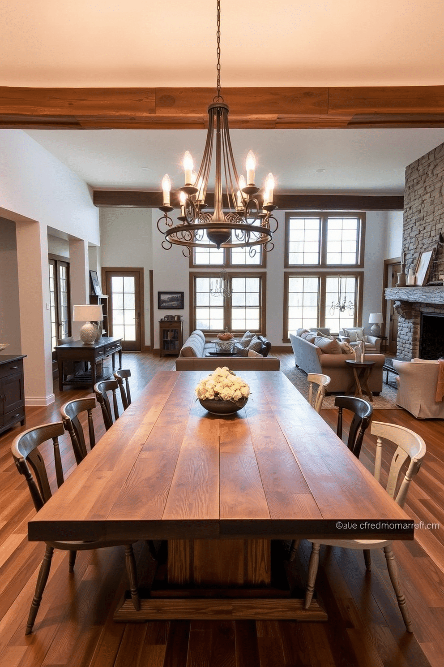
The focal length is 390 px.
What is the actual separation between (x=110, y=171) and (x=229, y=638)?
6.69 m

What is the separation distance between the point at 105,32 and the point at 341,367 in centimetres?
475

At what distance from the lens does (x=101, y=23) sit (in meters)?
2.73

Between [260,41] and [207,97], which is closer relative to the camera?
[260,41]

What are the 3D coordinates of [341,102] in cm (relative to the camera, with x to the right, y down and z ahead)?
(106, -205, 351)

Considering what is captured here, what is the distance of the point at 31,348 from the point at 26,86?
309 cm

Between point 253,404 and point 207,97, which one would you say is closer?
point 253,404

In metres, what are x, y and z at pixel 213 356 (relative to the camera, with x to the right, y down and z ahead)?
(-0.12, 0.34, 5.84)

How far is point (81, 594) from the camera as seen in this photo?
6.32ft

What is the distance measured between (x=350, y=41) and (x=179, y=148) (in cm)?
306

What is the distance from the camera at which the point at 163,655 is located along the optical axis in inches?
62.1

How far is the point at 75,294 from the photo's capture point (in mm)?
7199

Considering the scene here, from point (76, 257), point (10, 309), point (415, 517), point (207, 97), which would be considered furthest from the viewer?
point (76, 257)

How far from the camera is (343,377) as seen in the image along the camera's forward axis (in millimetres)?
5863

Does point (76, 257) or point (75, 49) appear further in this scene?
point (76, 257)

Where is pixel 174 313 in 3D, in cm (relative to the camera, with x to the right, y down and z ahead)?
(-122, -52, 1023)

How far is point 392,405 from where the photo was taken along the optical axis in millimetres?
5340

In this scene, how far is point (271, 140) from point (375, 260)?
596 centimetres

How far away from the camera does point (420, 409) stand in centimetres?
471

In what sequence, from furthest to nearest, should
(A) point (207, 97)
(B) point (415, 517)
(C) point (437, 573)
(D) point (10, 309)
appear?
1. (D) point (10, 309)
2. (A) point (207, 97)
3. (B) point (415, 517)
4. (C) point (437, 573)

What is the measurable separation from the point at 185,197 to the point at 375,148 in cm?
444

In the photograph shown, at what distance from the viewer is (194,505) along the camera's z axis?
133cm

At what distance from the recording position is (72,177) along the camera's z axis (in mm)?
6586
